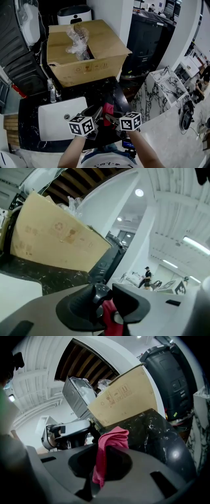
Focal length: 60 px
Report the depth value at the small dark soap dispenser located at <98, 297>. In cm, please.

8.4 cm

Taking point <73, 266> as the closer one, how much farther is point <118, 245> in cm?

81.4 cm

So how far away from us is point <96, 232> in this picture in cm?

32.1 cm

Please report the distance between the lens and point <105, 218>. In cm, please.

67.9 cm

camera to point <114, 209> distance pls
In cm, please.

64.7 cm

